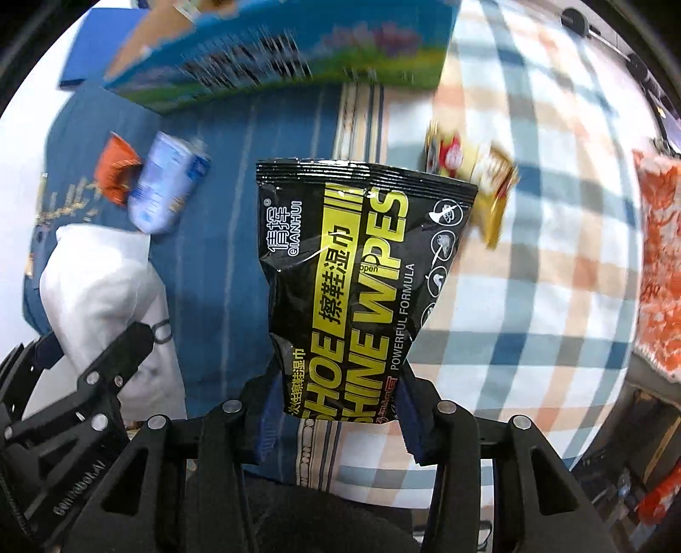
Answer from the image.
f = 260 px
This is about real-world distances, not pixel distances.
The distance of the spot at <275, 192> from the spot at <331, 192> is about 17 millimetres.
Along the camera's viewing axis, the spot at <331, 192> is 73 millimetres out.
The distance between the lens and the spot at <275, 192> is 74 millimetres.
